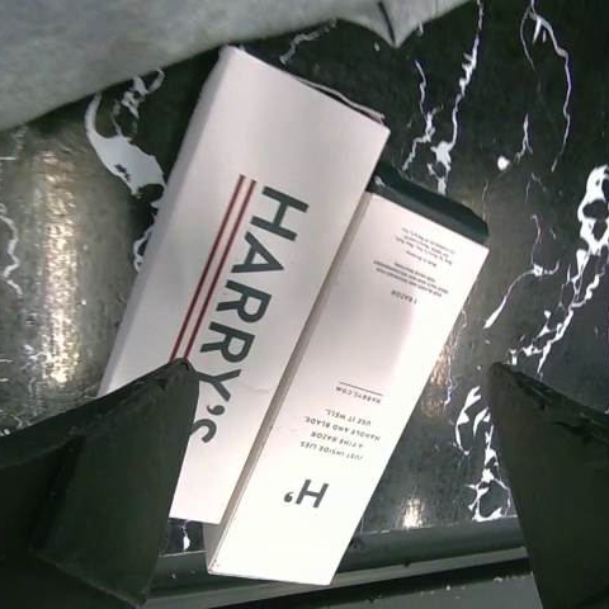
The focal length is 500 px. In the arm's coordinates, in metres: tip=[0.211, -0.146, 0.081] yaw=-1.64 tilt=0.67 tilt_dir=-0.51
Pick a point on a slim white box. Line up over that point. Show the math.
Slim white box: at (272, 170)
Spot straight below the gripper: (315, 337)
Error right in the picture ≈ -0.014 m
Error up in the picture ≈ 0.059 m
Picture right, in the arm's axes = (cos(yaw), sin(yaw)) = (cos(-1.64), sin(-1.64)) = (-0.069, -0.998)
Picture up, in the arm's axes = (-sin(yaw), cos(yaw)) = (0.998, -0.069)
Move = error right · picture right + error up · picture up = -0.014 · (-0.069, -0.998) + 0.059 · (0.998, -0.069) = (0.060, 0.010) m
New position = tip + move = (0.211, -0.146) + (0.060, 0.010) = (0.271, -0.136) m
Length of the move = √(0.060² + 0.010²) = 0.061 m
Lined up before moving (within 0.02 m)? 0.061 ≥ 0.02, so no
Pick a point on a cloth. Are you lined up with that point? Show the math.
Cloth: at (22, 57)
Spot straight below the gripper: (315, 337)
Error right in the picture ≈ -0.080 m
Error up in the picture ≈ 0.088 m
Picture right, in the arm's axes = (cos(yaw), sin(yaw)) = (cos(-1.64), sin(-1.64)) = (-0.069, -0.998)
Picture up, in the arm's axes = (-sin(yaw), cos(yaw)) = (0.998, -0.069)
Move = error right · picture right + error up · picture up = -0.080 · (-0.069, -0.998) + 0.088 · (0.998, -0.069) = (0.093, 0.074) m
New position = tip + move = (0.211, -0.146) + (0.093, 0.074) = (0.304, -0.072) m
Length of the move = √(0.093² + 0.074²) = 0.119 m
Lined up (within 0.02 m)? 0.119 ≥ 0.02, so no
